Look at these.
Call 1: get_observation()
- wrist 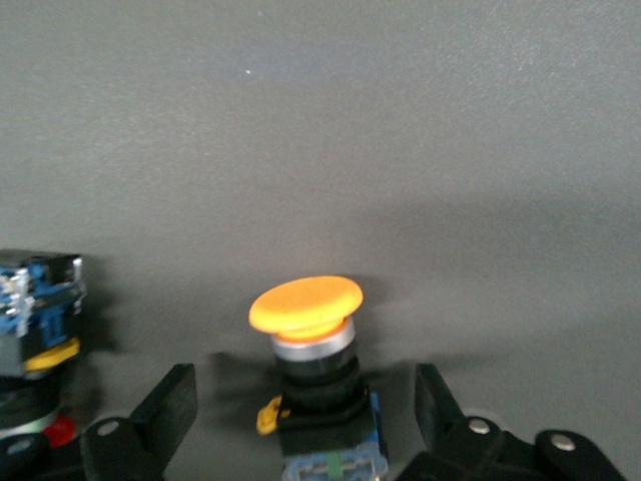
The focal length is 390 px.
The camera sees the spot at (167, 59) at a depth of fourteen centimetres.
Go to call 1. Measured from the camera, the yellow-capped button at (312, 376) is thirteen centimetres away.
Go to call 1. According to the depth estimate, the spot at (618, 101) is fourteen centimetres from the camera.
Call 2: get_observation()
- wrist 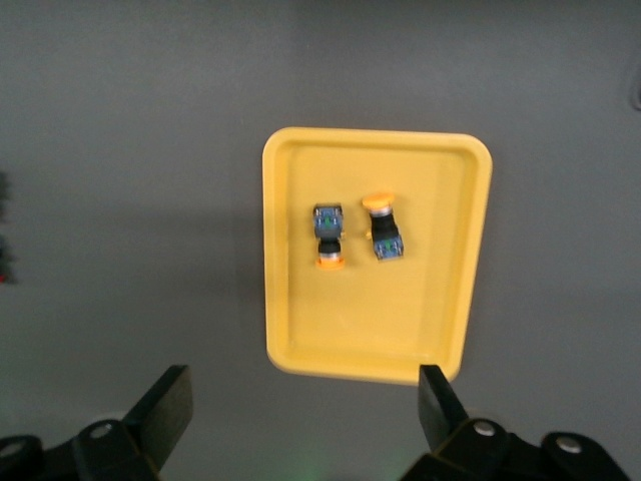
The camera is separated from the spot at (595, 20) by forty-one centimetres.
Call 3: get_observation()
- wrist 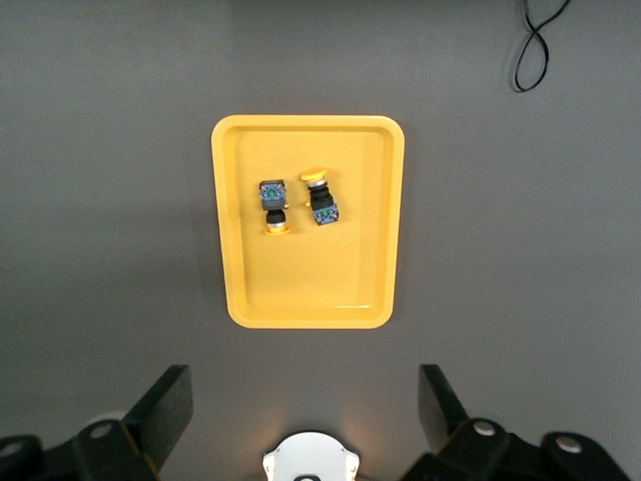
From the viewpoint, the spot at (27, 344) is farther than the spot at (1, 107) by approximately fourteen centimetres.
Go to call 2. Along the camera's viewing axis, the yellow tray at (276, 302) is fifty-three centimetres out.
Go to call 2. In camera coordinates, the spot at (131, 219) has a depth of fifty-four centimetres.
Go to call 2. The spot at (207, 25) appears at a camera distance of forty-six centimetres.
